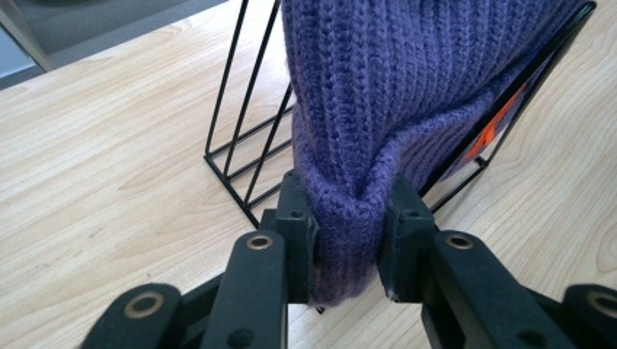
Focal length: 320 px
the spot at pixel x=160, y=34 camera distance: 367 millimeters
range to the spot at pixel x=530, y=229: 247 millimeters
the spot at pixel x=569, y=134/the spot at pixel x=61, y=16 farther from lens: the spot at pixel x=61, y=16
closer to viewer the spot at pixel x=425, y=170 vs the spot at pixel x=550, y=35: the spot at pixel x=550, y=35
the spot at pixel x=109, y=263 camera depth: 229 millimeters
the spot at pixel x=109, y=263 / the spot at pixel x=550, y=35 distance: 277 millimeters
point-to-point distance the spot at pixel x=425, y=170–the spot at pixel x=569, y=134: 271 millimeters
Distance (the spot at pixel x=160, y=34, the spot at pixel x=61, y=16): 1405 millimeters
